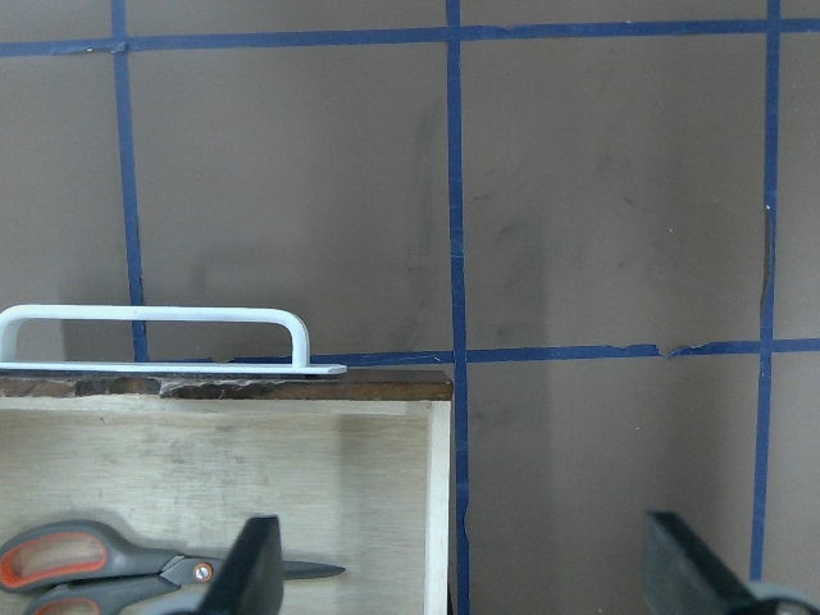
Input: what correction lines the end effector up with the scissors? horizontal and vertical
I need it in mm. No need to be exact. Write numbers in words.
Output: One hundred ninety-five millimetres left and one hundred thirteen millimetres down
Input: Along the approach axis, how far is the scissors ahead of the jaws, in mm? No need to be exact. Write numbers in words.
Output: One hundred seventy-five millimetres
